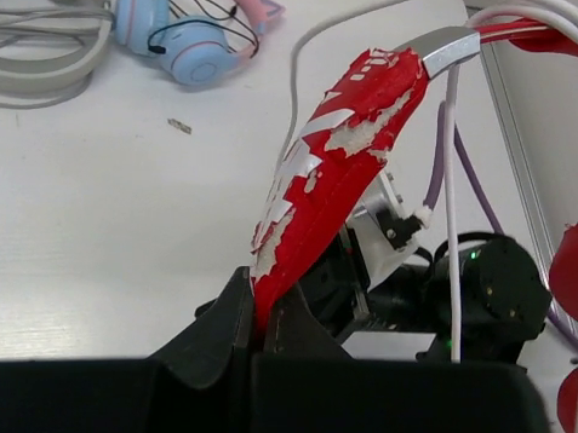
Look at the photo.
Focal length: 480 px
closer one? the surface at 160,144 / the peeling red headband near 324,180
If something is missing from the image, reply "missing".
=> The peeling red headband near 324,180
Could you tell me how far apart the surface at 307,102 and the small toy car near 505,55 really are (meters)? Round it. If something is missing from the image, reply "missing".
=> missing
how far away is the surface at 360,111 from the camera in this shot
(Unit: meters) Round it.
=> 0.10 meters
